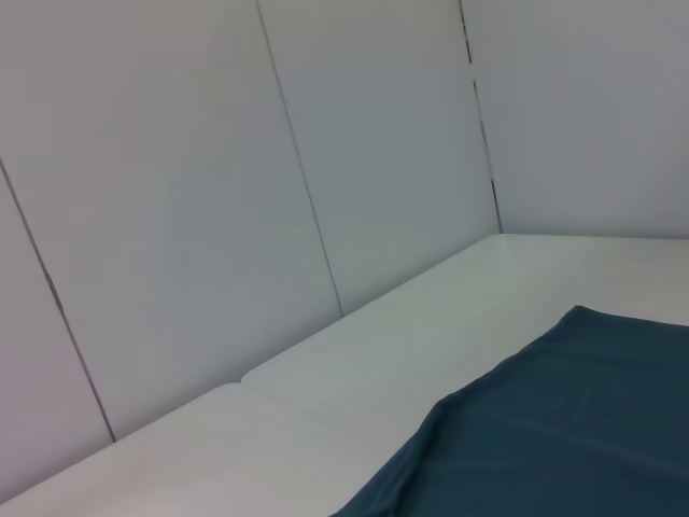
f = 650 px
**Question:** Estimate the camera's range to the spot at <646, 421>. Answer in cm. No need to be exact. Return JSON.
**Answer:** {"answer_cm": 59}

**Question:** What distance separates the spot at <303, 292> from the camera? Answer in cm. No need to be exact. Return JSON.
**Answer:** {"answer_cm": 101}

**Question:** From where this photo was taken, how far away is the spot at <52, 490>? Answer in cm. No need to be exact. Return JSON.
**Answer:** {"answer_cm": 77}

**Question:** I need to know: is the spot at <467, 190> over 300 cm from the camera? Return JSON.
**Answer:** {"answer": false}

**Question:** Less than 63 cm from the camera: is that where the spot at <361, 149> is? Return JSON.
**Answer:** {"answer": false}

